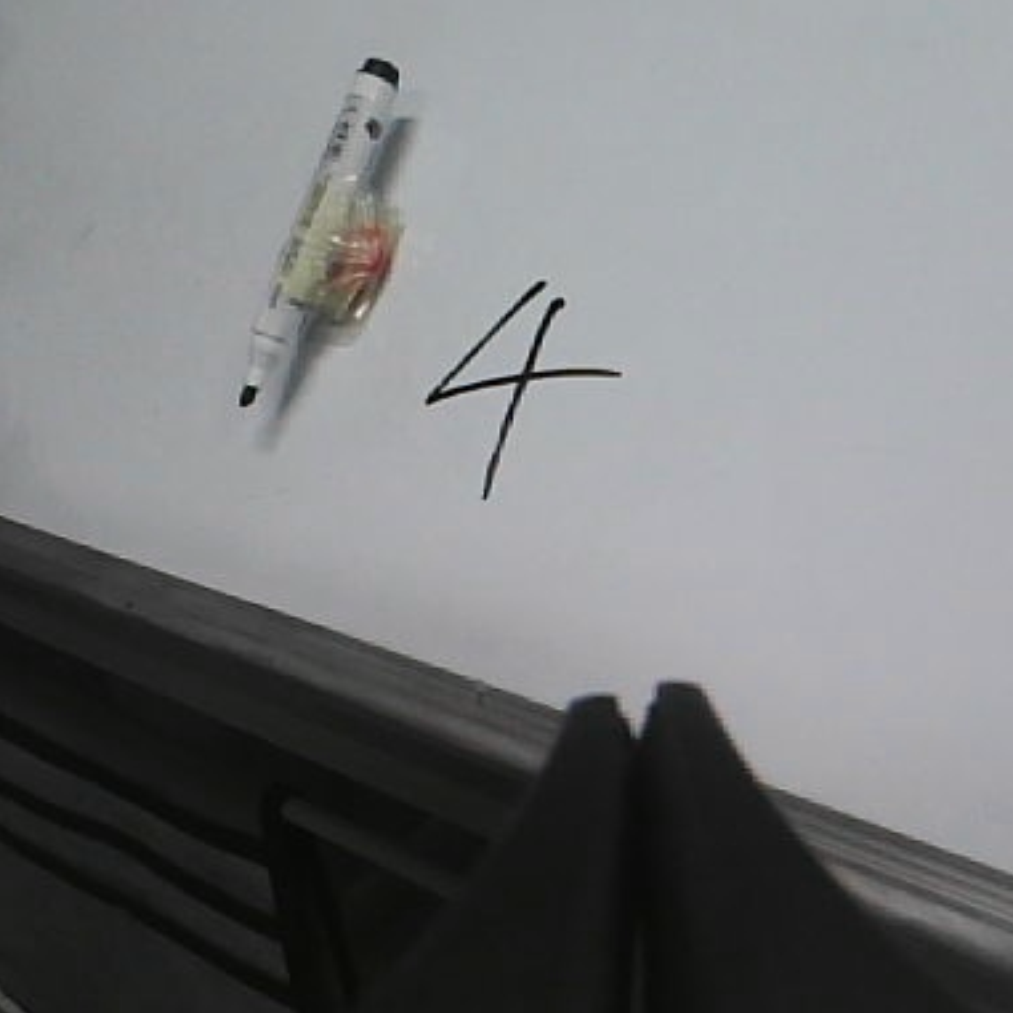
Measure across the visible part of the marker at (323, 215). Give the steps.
Physical size: about 12.9 cm
Edge pixels: (249, 405), (384, 62)
Size in the image = sqrt((384 - 249)^2 + (405 - 62)^2) = 369 px
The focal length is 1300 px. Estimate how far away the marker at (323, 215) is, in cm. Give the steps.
Depth = focal length * physical size / size in the image = 1300 * 12.9 / 369 = 45.4 cm
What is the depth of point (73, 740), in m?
0.645
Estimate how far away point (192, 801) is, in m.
0.587
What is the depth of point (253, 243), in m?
0.510
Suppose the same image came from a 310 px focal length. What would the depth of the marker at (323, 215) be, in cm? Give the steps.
Depth = focal length * physical size / size in the image = 310 * 12.9 / 369 = 10.8 cm
